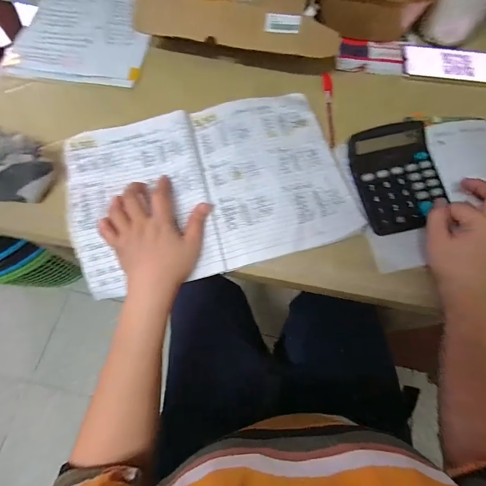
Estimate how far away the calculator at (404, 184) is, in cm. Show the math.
Edges: (380, 126), (413, 230)
Actual size across the view: about 14.6 cm
Size in the image = sqrt((413 - 380)^2 + (230 - 126)^2) = 109 px
Focal length: about 300 px
Depth = focal length * actual size / size in the image = 300 * 14.6 / 109 = 40.2 cm
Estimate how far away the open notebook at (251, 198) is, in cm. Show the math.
Edges: (67, 225), (335, 161)
Actual size across the view: about 38.5 cm
Size in the image = sqrt((335 - 67)^2 + (225 - 161)^2) = 276 px
Depth = focal length * actual size / size in the image = 300 * 38.5 / 276 = 41.8 cm
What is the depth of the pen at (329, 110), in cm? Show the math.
Edges: (326, 72), (334, 147)
Actual size across the view: about 11.8 cm
Size in the image = sqrt((334 - 326)^2 + (147 - 72)^2) = 75 px
Depth = focal length * actual size / size in the image = 300 * 11.8 / 75 = 47.2 cm
